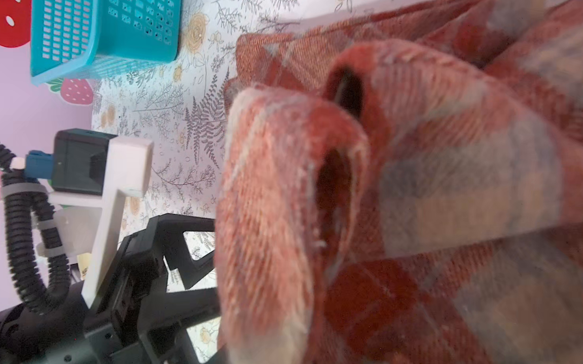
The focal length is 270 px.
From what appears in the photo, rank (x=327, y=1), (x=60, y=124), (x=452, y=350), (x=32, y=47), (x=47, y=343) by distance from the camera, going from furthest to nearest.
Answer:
(x=60, y=124), (x=32, y=47), (x=327, y=1), (x=47, y=343), (x=452, y=350)

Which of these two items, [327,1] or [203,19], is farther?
[203,19]

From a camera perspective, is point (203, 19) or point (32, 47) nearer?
point (203, 19)

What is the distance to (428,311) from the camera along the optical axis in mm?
121

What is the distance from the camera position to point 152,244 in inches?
7.26

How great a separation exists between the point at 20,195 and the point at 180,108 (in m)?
0.224

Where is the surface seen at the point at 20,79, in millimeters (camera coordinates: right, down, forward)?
(-541, -192, 487)

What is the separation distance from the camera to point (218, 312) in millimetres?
138

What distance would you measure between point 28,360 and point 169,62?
31.1 centimetres

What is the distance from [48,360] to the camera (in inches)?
5.42

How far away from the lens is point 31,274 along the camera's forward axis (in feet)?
0.408

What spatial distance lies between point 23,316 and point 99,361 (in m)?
0.133

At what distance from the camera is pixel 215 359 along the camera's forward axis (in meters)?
0.148

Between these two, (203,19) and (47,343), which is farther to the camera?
(203,19)

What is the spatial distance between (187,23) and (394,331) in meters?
0.368

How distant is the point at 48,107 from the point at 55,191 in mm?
579

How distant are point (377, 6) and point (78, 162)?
208 mm

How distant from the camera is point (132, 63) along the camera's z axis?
1.066ft

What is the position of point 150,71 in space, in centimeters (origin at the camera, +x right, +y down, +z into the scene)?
(-21.2, -15.6, 38.1)

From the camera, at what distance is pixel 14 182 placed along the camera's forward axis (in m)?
0.130

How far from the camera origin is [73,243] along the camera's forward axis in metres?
0.149

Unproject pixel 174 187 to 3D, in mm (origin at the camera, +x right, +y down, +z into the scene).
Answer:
(-156, 6, 342)

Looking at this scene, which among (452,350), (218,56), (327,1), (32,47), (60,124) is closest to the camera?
(452,350)
